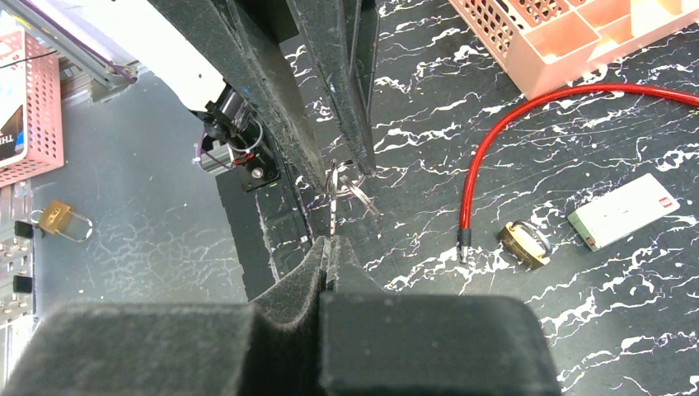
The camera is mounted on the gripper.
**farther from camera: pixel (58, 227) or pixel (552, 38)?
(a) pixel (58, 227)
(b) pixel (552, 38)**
(a) pixel (58, 227)

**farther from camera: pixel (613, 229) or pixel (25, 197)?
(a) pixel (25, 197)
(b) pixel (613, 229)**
(a) pixel (25, 197)

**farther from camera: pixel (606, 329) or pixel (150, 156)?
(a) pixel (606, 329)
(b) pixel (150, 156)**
(b) pixel (150, 156)

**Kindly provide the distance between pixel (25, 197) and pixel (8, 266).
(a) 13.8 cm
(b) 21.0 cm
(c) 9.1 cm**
(a) 13.8 cm

